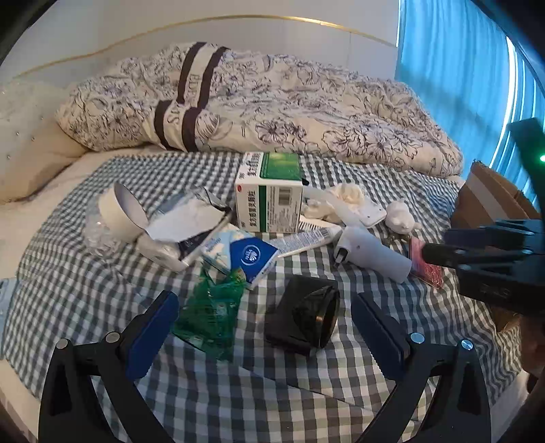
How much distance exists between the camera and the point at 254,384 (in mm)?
133

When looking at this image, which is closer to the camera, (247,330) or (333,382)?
(333,382)

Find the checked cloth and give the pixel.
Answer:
[85, 272]

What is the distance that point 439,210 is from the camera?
33.4 cm

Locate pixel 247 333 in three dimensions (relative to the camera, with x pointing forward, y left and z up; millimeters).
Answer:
(180, 17, -94)

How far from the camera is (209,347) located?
0.155 m

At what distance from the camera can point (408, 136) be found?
0.447 meters

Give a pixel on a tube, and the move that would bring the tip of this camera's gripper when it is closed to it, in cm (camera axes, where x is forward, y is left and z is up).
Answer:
(306,238), offset (12.2, -5.1, 2.8)

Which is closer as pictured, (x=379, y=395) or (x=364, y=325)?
(x=364, y=325)

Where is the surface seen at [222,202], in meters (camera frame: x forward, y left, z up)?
(0.286, 0.059, 0.042)

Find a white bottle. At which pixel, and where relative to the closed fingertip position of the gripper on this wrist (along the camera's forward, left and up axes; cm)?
(369,252), offset (9.7, -12.5, 1.2)

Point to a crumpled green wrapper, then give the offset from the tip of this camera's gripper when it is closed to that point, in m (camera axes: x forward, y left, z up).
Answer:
(211, 306), offset (0.041, 0.046, -0.030)

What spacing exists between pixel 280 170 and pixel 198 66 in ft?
2.153

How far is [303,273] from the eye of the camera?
225 mm

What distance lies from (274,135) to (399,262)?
364 millimetres

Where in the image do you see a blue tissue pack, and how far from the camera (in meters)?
[243, 254], 0.219 meters

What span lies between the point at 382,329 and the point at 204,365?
0.138 m

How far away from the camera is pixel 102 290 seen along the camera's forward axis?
0.599 feet

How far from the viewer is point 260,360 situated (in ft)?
0.522

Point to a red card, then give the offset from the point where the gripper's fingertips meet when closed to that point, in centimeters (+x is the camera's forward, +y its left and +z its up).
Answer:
(427, 272), offset (8.8, -22.2, -1.9)

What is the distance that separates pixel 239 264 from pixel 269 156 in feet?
0.507

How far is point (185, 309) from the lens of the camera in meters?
0.174

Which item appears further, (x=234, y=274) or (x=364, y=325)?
(x=234, y=274)
